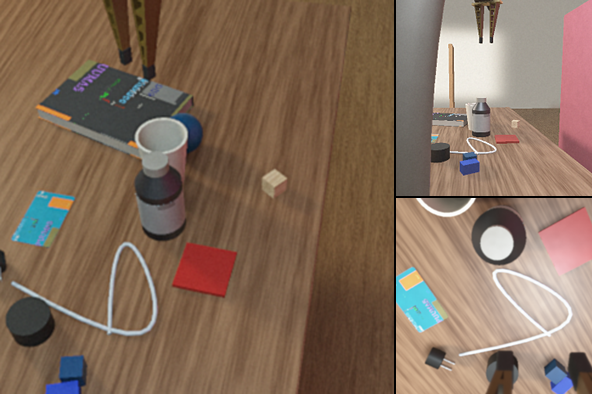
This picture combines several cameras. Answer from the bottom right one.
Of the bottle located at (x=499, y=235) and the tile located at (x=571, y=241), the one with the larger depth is the tile.
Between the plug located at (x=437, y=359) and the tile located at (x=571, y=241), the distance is 0.250 metres.
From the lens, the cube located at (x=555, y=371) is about 0.416 metres away.
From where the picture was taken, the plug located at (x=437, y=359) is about 0.423 metres away.
